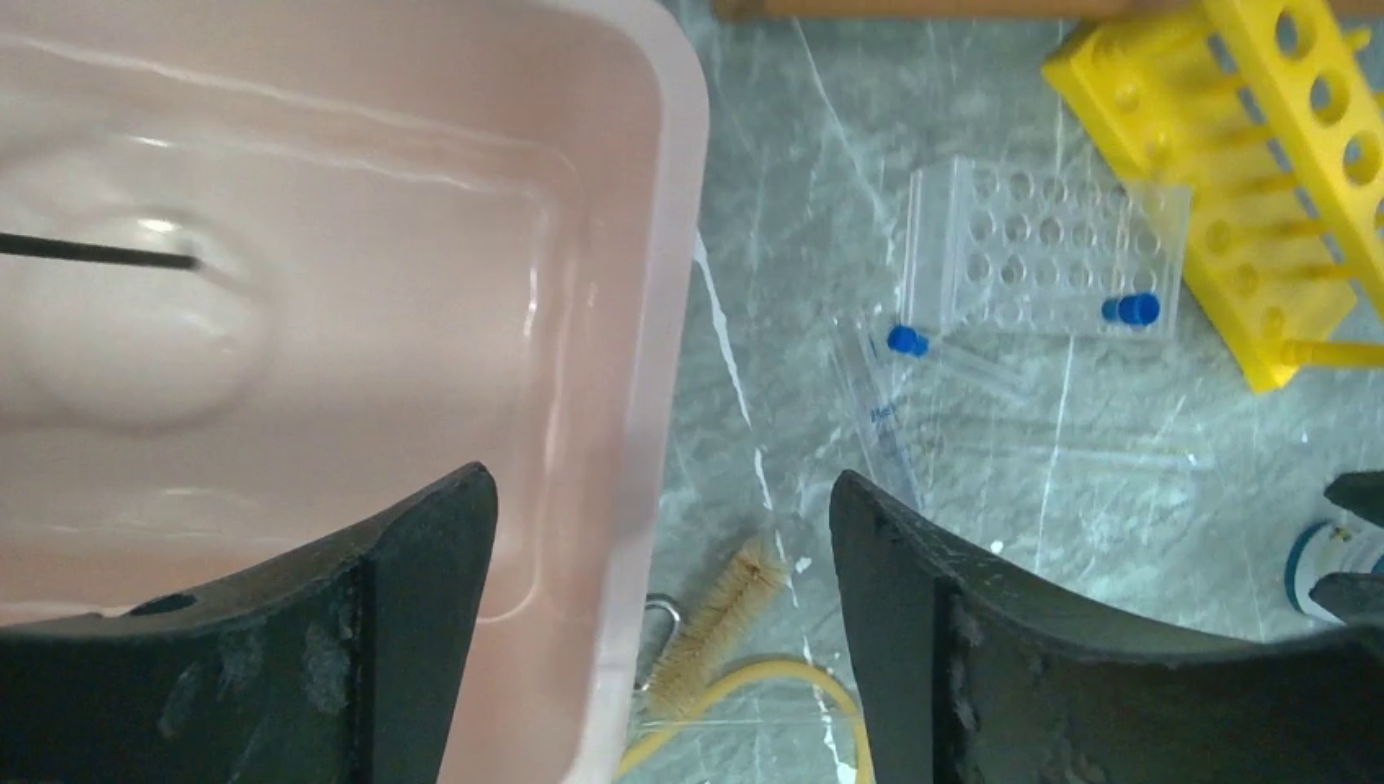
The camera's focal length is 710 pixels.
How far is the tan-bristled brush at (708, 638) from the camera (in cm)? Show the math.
Real size ≈ 9.3 cm
Opposite edges: (653, 713), (771, 554)
Size in the image = √((771 − 653)² + (713 − 554)²) = 198 px
Distance from the camera = focal length × real size / size in the image = 710 × 9.3 / 198 = 33.3 cm
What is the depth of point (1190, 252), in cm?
37.1
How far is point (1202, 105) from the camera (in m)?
0.357
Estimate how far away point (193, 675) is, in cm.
5.9
